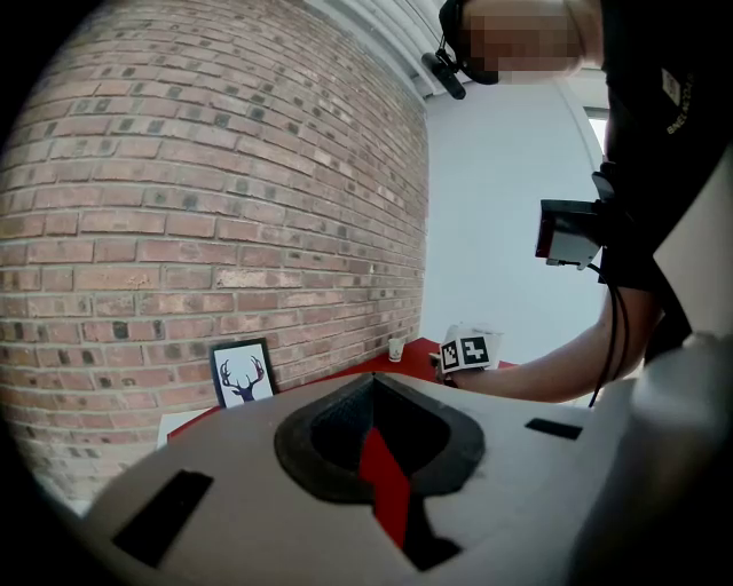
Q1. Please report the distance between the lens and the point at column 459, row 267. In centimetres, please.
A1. approximately 97.4 centimetres

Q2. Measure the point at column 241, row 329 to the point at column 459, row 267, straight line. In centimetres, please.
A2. approximately 108.7 centimetres

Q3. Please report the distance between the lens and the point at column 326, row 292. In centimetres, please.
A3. approximately 57.2 centimetres

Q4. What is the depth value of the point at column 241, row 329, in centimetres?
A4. approximately 38.2 centimetres

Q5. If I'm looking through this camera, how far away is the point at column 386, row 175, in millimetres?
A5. approximately 721 millimetres

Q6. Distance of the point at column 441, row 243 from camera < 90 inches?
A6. yes

